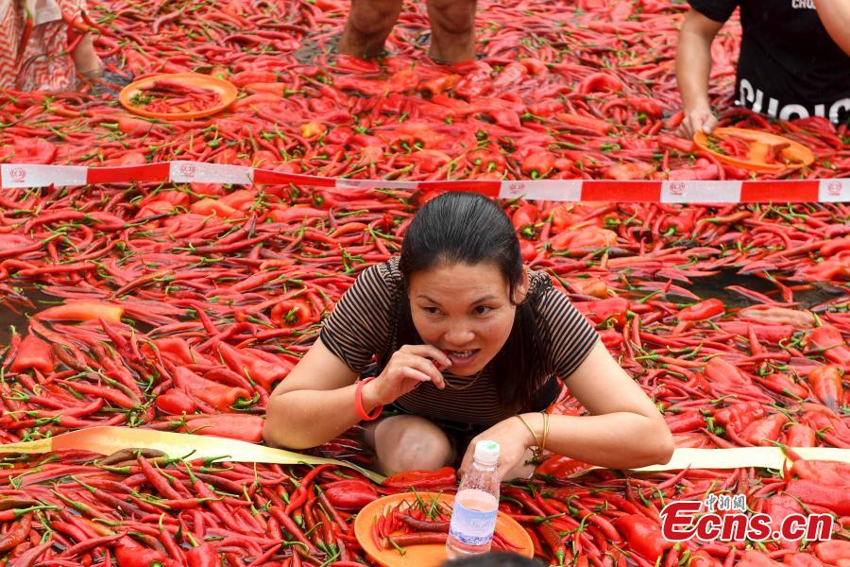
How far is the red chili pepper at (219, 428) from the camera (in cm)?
309.4
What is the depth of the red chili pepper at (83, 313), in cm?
370.9
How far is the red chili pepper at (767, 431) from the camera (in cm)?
328.9
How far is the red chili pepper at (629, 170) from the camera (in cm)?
516.4
